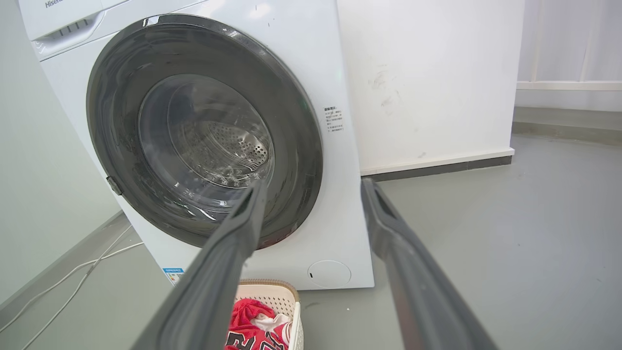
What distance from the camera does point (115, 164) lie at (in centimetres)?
50.9

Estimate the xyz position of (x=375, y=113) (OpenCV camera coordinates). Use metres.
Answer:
(0.279, -0.245, 1.006)

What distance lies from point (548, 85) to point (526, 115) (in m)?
0.168

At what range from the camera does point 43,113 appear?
1011 mm

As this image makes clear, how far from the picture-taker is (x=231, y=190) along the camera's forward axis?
0.589 metres

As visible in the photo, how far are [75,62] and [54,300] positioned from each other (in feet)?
3.349

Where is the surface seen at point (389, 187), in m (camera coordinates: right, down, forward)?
(0.364, 0.067, 1.082)

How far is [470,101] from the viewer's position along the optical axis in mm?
934

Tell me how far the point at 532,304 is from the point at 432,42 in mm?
849

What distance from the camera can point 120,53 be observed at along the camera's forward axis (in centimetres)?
39.2

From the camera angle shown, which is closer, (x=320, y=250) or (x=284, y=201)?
(x=284, y=201)

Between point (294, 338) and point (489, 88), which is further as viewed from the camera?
point (489, 88)

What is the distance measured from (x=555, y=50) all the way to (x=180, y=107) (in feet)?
5.523

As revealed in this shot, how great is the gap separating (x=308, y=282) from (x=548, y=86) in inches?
60.24

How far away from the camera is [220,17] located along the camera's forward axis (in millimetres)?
378

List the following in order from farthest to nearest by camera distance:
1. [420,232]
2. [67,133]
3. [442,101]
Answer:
[67,133] > [442,101] > [420,232]

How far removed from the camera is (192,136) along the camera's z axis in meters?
0.539

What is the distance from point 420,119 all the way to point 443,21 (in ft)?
1.164

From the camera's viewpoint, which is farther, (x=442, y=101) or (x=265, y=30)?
(x=442, y=101)

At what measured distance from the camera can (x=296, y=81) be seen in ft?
1.291

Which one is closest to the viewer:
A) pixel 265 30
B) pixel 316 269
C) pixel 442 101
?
pixel 265 30

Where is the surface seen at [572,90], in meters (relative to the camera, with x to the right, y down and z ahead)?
(1.379, -0.427, 1.180)

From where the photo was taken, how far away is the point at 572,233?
657 mm
